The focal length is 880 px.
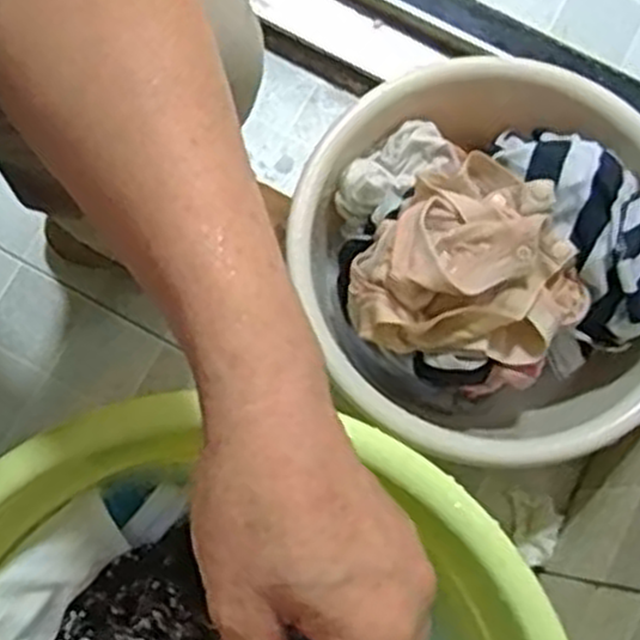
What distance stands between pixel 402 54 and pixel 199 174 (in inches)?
22.63

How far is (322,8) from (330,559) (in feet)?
2.153

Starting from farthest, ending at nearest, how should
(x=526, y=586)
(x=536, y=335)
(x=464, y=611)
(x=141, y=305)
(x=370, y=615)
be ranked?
1. (x=141, y=305)
2. (x=536, y=335)
3. (x=464, y=611)
4. (x=526, y=586)
5. (x=370, y=615)

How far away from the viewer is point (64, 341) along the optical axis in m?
0.774

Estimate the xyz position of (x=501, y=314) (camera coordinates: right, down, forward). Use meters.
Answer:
(0.131, -0.004, 0.649)

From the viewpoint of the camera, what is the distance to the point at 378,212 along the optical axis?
0.723 meters

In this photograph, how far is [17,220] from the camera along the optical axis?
0.786 metres

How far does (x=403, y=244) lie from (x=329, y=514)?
38.6 cm

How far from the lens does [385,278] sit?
25.83 inches

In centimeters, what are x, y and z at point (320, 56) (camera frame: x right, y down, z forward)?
(-0.1, -24.7, 82.5)

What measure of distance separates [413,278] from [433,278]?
0.046ft

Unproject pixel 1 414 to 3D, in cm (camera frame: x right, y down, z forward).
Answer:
(-27.9, 8.3, 75.3)

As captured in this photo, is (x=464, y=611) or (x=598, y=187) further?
(x=598, y=187)

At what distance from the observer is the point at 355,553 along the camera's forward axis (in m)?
0.275

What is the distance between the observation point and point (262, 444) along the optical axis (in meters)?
0.276

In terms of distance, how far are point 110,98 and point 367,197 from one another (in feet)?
1.424

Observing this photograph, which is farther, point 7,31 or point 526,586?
point 526,586

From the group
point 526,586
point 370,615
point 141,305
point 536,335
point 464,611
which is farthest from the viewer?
point 141,305

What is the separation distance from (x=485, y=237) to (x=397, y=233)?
0.065 m

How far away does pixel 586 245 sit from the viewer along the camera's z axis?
672 mm

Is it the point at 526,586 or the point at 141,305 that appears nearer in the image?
the point at 526,586

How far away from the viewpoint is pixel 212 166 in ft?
0.969

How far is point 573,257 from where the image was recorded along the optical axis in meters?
0.669
